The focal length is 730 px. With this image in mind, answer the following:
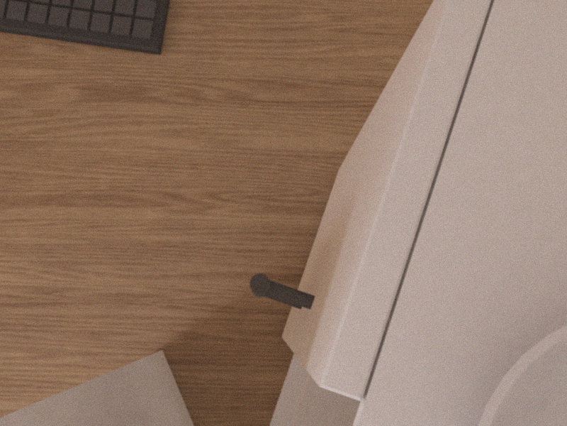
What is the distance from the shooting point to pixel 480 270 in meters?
0.235

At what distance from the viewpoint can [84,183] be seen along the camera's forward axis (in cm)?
65.7

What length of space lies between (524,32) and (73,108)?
501 mm

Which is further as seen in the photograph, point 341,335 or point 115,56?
point 115,56

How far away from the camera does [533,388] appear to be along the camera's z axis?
0.220 meters

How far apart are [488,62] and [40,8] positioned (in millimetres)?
522

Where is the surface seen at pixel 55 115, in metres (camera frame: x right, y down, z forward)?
(-0.207, -0.088, 0.664)

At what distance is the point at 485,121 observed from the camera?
0.241m

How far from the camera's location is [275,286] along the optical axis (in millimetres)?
391

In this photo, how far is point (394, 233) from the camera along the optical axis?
0.773 ft

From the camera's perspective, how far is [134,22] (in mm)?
663

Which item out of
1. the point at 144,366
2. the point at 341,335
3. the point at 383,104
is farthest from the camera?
the point at 144,366

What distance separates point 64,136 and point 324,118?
0.778 ft

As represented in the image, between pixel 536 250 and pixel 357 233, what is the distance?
68mm

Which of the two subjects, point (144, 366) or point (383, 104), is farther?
point (144, 366)

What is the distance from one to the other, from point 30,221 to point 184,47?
0.211m

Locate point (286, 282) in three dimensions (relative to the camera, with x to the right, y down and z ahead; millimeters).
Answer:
(3, 61, 651)

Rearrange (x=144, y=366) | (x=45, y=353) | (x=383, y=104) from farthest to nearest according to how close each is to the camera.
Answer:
(x=45, y=353) > (x=144, y=366) > (x=383, y=104)

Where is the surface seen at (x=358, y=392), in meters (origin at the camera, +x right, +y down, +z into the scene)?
(0.024, 0.056, 0.229)

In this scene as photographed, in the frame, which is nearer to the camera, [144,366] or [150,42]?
[144,366]

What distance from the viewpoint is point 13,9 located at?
2.159 feet

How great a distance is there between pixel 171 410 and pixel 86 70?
31.7 centimetres

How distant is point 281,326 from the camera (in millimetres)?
646
